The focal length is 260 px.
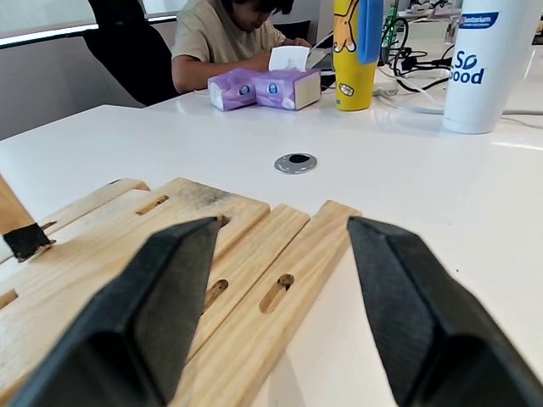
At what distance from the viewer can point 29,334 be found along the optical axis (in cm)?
15.4

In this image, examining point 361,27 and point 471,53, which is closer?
point 471,53

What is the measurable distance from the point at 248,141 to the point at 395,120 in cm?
25.0

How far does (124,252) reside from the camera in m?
0.207

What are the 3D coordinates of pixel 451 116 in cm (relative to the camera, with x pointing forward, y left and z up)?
(36.5, -25.1, 14.1)

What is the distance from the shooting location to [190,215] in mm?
236

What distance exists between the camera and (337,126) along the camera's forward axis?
44.2 cm

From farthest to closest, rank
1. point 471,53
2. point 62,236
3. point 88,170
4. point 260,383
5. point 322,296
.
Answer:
point 88,170 > point 471,53 > point 62,236 > point 322,296 > point 260,383

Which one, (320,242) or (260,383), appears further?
(320,242)

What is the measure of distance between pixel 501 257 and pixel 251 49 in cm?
116.2

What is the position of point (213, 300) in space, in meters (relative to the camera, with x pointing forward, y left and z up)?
(0.168, 0.040, -0.055)

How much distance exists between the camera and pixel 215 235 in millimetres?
100

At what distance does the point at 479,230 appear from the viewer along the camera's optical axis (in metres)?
0.212

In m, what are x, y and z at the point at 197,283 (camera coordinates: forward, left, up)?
(0.083, 0.025, -0.022)

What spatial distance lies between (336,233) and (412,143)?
0.792ft

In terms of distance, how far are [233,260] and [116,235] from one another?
115 millimetres

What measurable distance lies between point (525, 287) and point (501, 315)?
3.3cm

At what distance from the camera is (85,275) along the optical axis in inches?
7.49

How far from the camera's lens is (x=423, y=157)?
322 mm

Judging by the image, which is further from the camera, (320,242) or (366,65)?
(366,65)

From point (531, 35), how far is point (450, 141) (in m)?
0.137

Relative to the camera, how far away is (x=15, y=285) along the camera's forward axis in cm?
18.9

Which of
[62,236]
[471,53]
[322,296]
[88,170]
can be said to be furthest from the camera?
[88,170]
